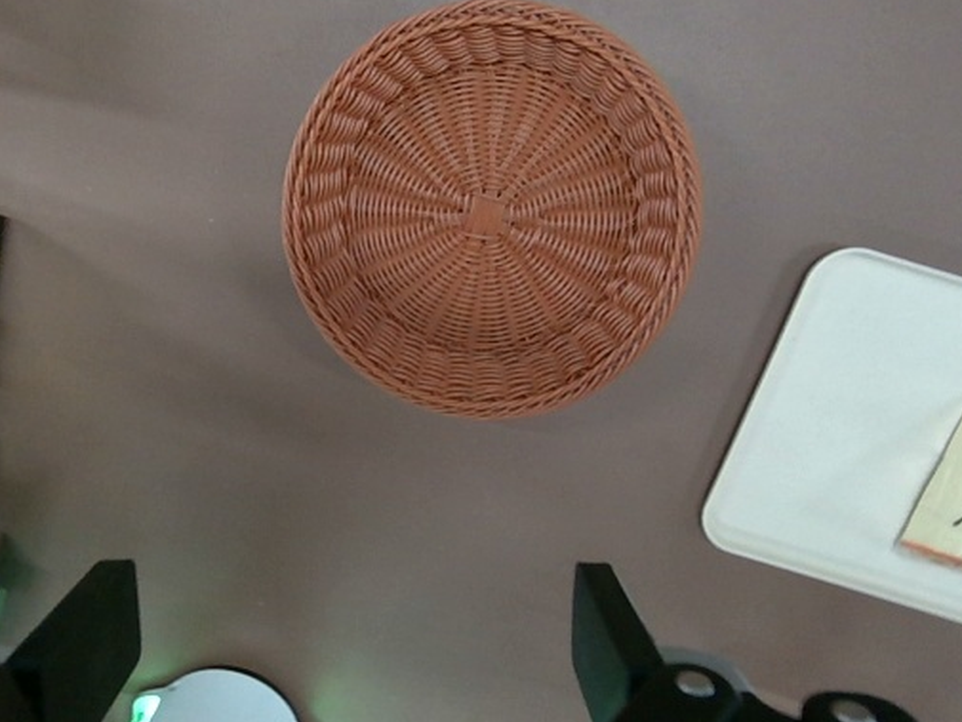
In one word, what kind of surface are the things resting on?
Table

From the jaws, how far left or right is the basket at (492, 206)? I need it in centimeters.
7.1 centimeters to the right.

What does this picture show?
A round, reddish-brown woven basket sits on a plain grey-brown surface beside a white tray holding a pale, flat-sided object, with black gripper fingers at the bottom edge.

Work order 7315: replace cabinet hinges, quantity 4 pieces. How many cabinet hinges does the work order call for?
The work order calls for 4 cabinet hinges.

